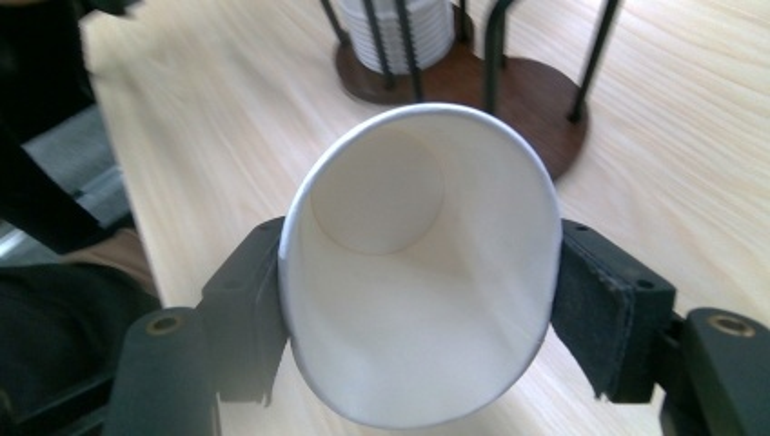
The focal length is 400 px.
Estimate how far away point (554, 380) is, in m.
0.18
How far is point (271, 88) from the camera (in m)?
0.32
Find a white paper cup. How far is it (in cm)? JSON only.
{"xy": [420, 238], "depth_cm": 15.2}
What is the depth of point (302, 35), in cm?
34.4
